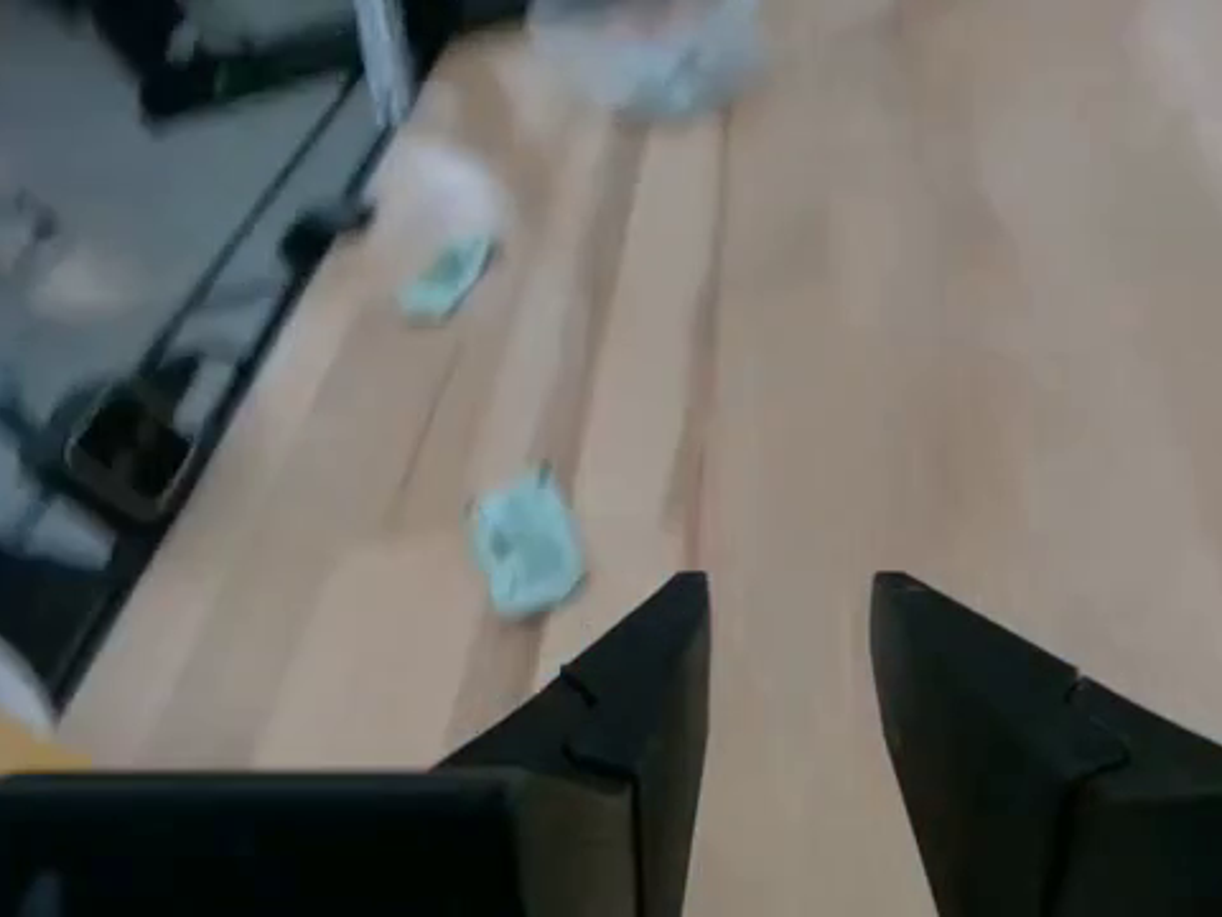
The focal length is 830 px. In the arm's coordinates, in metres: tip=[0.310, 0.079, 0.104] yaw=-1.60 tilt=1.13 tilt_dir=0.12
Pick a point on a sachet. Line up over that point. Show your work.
Sachet: pixel (525, 543)
Where the gripper would land: (898, 858)
Error right in the picture ≈ -0.106 m
Error up in the picture ≈ 0.108 m
Picture right, in the arm's axes = (cos(yaw), sin(yaw)) = (cos(-1.60), sin(-1.60)) = (-0.029, -1.000)
Picture up, in the arm's axes = (-sin(yaw), cos(yaw)) = (1.000, -0.029)
Move = error right * picture right + error up * picture up = -0.106 * (-0.029, -1.000) + 0.108 * (1.000, -0.029) = (0.111, 0.103) m
Goal = tip + move = (0.310, 0.079) + (0.111, 0.103) = (0.421, 0.182) m
Length of the move = sqrt(0.111^2 + 0.103^2) = 0.151 m
Lined up before moving (within 0.02 m)? 0.151 >= 0.02, so no
